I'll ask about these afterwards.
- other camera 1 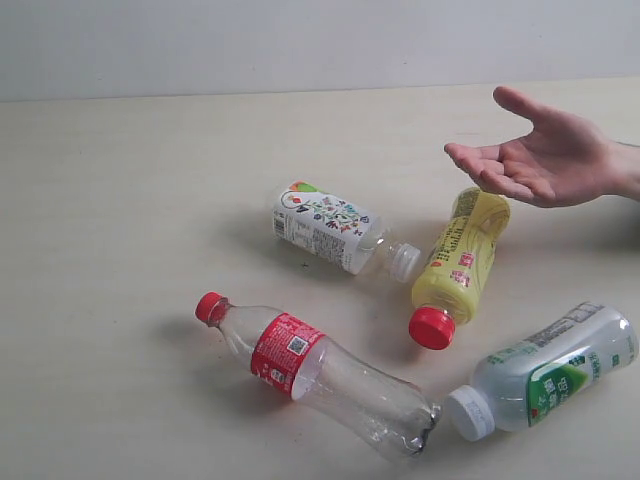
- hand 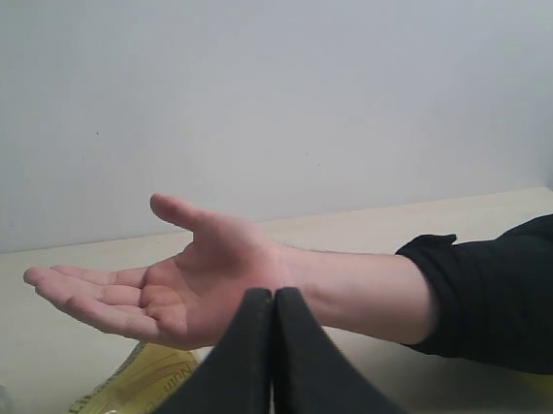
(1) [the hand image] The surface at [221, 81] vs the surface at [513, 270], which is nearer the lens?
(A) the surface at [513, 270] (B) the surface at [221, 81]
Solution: (A) the surface at [513, 270]
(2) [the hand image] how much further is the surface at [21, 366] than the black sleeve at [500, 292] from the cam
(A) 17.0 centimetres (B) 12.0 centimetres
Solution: (A) 17.0 centimetres
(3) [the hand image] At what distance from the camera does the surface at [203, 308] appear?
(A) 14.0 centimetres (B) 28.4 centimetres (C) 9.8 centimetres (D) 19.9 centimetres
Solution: (B) 28.4 centimetres
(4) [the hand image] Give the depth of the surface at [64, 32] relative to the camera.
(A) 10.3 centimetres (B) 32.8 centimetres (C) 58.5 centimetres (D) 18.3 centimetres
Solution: (C) 58.5 centimetres
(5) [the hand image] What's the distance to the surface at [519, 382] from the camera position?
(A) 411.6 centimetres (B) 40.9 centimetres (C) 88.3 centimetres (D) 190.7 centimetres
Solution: (B) 40.9 centimetres
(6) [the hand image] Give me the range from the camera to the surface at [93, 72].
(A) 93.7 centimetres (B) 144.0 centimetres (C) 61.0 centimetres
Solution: (C) 61.0 centimetres
